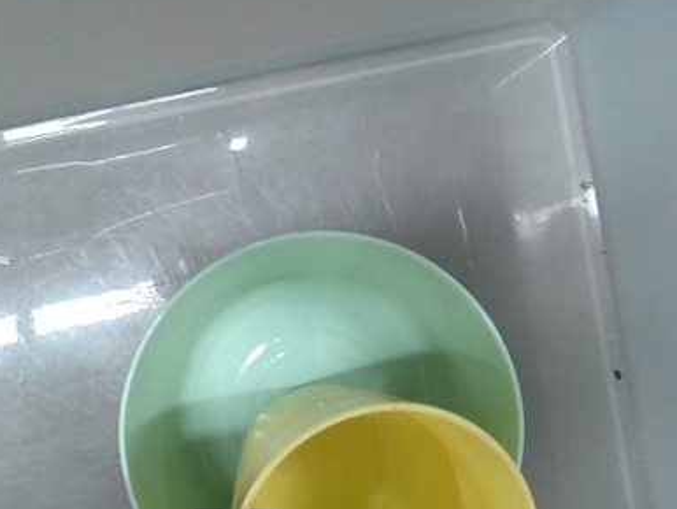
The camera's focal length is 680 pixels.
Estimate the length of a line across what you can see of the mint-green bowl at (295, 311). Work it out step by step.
True size: about 11.9 cm
Edge pixels: (120, 430), (490, 321)
Apparent size = sqrt((490 - 120)^2 + (430 - 321)^2) = 386 px
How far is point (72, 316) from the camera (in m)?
0.250
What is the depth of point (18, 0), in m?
0.163
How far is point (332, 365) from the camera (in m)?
0.252
